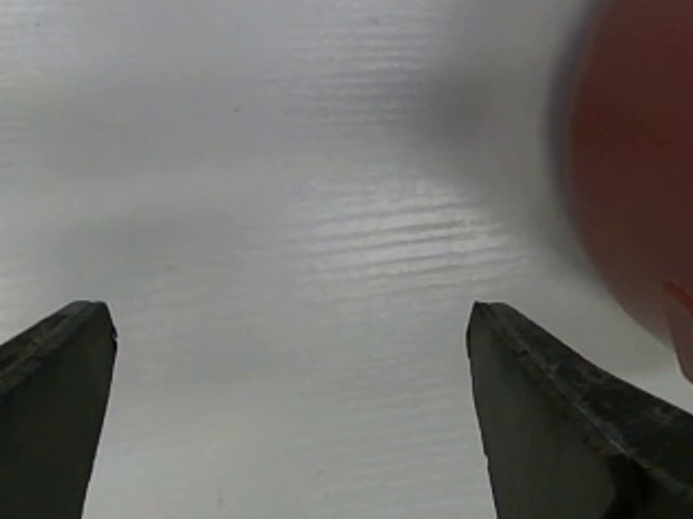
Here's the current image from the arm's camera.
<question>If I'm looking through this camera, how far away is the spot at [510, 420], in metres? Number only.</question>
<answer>0.12</answer>
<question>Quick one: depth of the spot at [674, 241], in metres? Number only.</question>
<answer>0.19</answer>
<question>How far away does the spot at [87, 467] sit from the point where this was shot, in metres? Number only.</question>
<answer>0.14</answer>
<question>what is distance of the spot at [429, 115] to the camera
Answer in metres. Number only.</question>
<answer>0.24</answer>
